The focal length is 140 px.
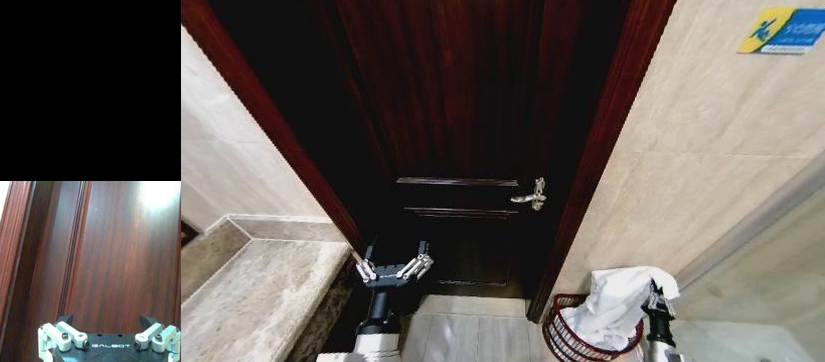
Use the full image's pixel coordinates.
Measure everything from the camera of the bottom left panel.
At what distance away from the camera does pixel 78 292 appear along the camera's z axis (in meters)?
0.479

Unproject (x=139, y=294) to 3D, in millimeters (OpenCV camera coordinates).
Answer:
(164, 56, 457)

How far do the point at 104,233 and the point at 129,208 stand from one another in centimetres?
11.7

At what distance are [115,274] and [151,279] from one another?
0.401 ft

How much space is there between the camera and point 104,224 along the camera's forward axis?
1.645 ft

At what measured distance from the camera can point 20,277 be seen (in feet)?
1.352

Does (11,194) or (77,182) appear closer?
(11,194)

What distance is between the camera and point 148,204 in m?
0.495

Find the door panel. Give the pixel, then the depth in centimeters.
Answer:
(155, 188), 49.9 centimeters

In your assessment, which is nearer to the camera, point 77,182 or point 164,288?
point 164,288

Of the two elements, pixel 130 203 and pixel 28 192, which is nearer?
pixel 28 192

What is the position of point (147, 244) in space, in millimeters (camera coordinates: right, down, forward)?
(200, -72, 476)

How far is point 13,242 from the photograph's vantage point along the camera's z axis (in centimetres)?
40.8

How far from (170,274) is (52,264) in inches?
15.83

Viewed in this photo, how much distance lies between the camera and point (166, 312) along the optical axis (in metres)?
0.439

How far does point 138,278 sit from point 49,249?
1.031 ft

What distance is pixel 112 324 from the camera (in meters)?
0.452

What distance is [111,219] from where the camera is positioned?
50.2 cm
